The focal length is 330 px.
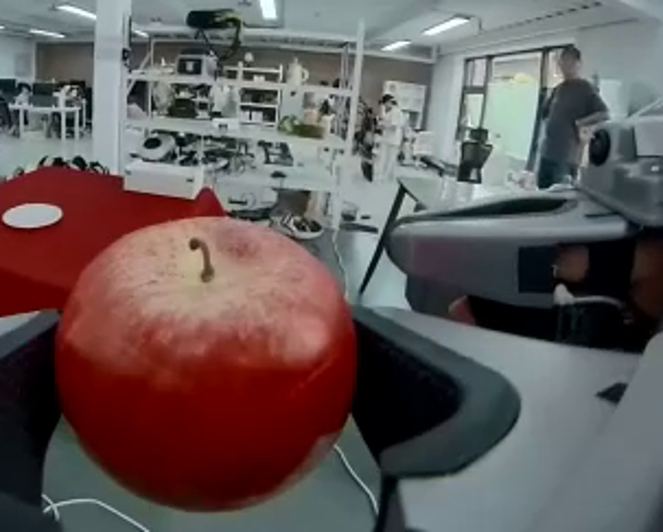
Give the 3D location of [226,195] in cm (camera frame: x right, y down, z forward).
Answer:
(-87.3, -57.4, 270.1)

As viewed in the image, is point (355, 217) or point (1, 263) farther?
point (355, 217)

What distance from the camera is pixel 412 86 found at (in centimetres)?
564.5

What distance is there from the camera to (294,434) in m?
0.09

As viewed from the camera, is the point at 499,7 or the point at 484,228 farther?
the point at 499,7

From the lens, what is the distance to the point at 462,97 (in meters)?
5.97

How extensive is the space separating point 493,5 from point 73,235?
5.44m

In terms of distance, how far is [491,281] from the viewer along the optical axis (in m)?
0.15

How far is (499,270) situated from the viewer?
0.484ft

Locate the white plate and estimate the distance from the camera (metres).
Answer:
(31,215), 0.599 metres

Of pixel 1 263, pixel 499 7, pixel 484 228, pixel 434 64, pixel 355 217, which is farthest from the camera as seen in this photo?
pixel 434 64

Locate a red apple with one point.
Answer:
(206, 362)

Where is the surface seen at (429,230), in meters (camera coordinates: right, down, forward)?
(0.045, -0.014, 0.160)

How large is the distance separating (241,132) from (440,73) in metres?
4.99

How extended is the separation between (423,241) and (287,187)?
255.1 centimetres

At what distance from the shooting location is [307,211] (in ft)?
9.92

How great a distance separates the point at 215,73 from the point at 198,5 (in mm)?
3451

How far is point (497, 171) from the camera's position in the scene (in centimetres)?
570.3

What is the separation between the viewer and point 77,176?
0.91m
